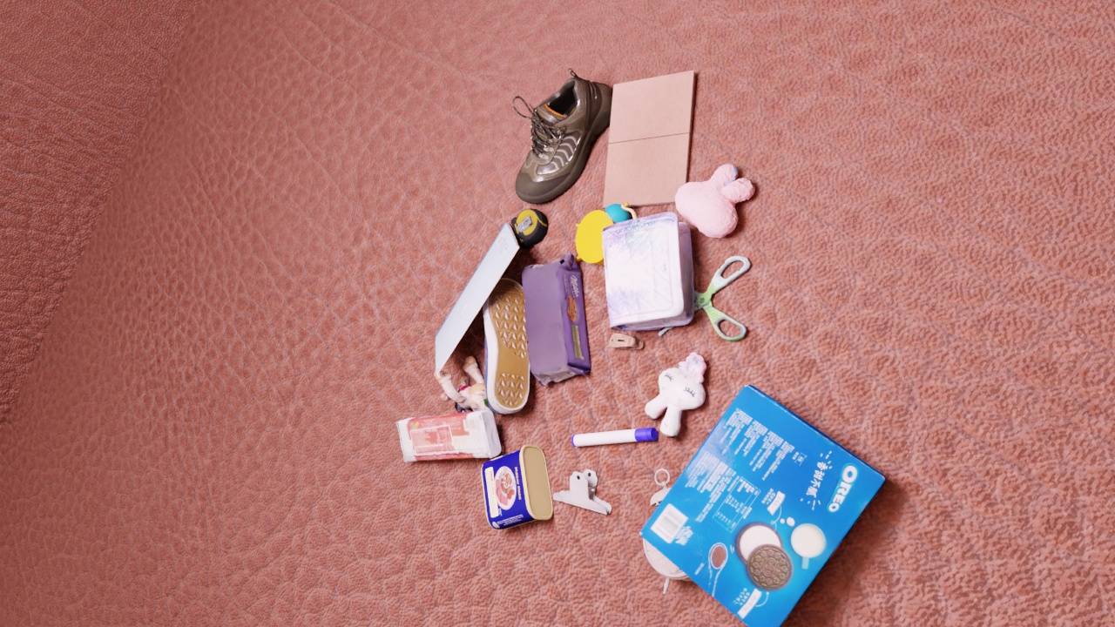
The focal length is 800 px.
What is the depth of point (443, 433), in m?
1.338
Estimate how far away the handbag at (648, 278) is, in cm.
116.3
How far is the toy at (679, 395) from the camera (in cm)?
112.4
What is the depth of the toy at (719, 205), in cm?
114.7
